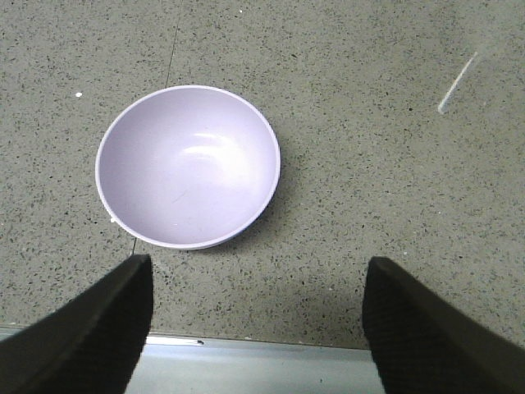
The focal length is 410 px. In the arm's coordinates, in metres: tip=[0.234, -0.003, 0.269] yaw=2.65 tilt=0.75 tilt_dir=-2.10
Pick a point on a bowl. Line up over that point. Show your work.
Bowl: at (189, 164)
Going straight down, the gripper lands at: (245, 322)
Gap right in the picture ≈ -0.052 m
Gap up in the picture ≈ 0.127 m
Picture right, in the arm's axes = (cos(yaw), sin(yaw)) = (cos(2.65), sin(2.65)) = (-0.882, 0.472)
Picture up, in the arm's axes = (-sin(yaw), cos(yaw)) = (-0.472, -0.882)
Move = gap right × picture right + gap up × picture up = -0.052 × (-0.882, 0.472) + 0.127 × (-0.472, -0.882) = (-0.014, -0.137) m
Goal = tip + move = (0.234, -0.003) + (-0.014, -0.137) = (0.220, -0.140) m
Distance to move = √((-0.014)² + (-0.137)²) = 0.138 m
Lined up before the move (within 0.02 m)? 0.138 ≥ 0.02, so no
